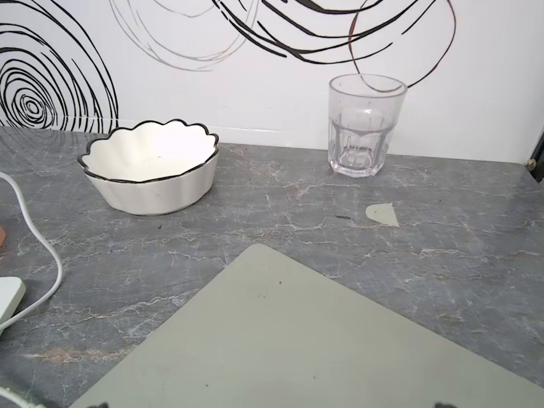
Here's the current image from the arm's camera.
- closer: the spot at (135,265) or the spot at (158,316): The spot at (158,316)
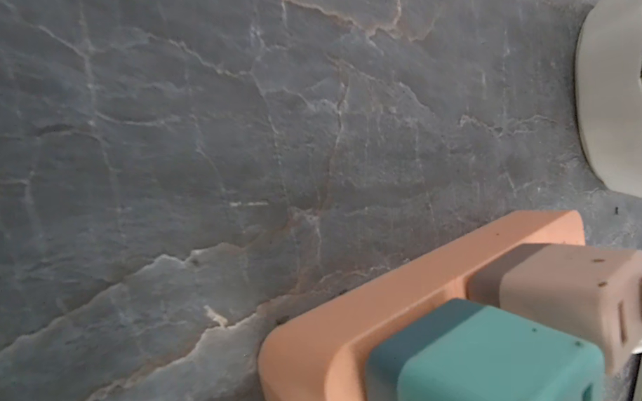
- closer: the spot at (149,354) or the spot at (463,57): The spot at (149,354)
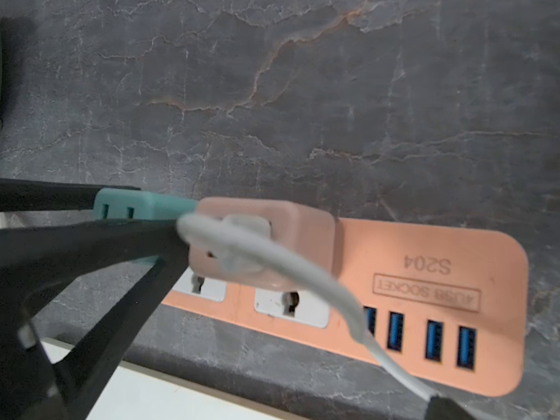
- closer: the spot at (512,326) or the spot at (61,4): The spot at (512,326)
